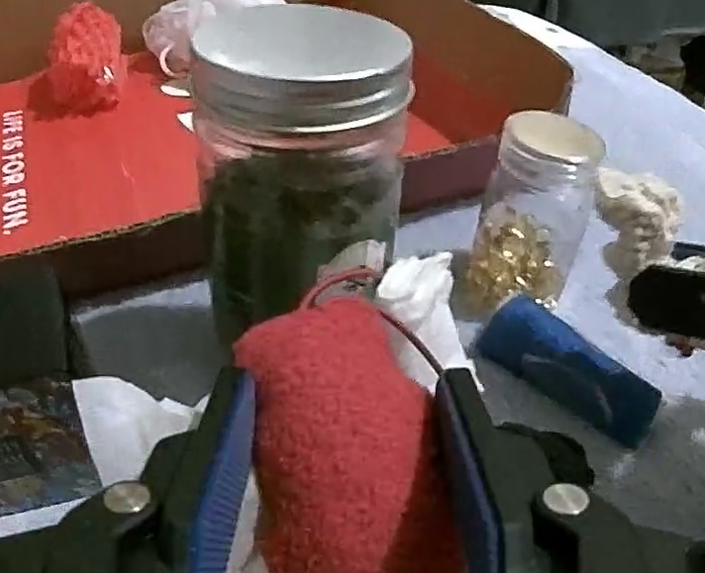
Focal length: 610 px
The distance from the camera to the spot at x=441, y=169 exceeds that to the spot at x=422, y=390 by 15 cm.
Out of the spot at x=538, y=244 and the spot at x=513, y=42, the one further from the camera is the spot at x=513, y=42.
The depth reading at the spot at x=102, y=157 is 31 cm.
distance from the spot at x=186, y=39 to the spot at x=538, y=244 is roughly 27 cm
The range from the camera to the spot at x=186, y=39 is 36 cm.
